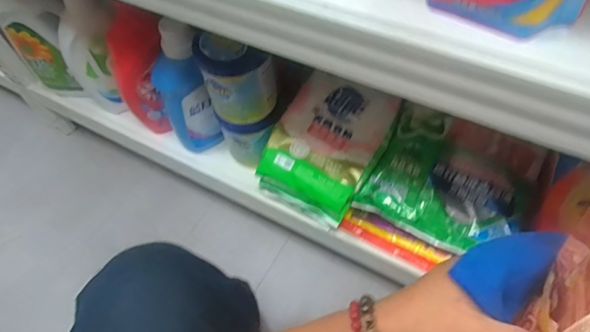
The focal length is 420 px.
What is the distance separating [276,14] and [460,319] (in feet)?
0.984

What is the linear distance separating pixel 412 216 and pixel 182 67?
45.9 centimetres

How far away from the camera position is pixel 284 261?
0.894 m

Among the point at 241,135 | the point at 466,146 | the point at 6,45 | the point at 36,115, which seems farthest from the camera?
the point at 36,115

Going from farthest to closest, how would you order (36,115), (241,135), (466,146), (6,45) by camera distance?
(36,115), (6,45), (241,135), (466,146)

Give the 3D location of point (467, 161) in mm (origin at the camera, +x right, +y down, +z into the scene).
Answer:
(266, -6, 652)

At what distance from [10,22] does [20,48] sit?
8.0 centimetres

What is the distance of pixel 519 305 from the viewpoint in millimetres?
292

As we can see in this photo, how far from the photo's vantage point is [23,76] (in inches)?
38.45

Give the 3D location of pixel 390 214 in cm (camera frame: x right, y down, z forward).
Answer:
(14.9, 7.6, 65.7)

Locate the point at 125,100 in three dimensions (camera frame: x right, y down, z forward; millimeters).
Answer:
(-341, -132, 852)

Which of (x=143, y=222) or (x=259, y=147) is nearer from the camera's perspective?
(x=259, y=147)

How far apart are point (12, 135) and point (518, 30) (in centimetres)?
120.2

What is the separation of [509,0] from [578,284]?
205 millimetres

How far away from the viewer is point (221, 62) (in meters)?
0.596

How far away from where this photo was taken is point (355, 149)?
2.257 ft

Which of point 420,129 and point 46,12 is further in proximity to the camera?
point 46,12

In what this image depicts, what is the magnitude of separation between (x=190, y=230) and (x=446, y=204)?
1.909 feet

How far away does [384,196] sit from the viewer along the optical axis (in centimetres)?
66.1

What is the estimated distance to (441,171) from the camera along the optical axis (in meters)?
0.654

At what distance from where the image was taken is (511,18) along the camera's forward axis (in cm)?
32.7

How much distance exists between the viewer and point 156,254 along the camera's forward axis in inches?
16.54

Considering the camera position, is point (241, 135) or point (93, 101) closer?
point (241, 135)
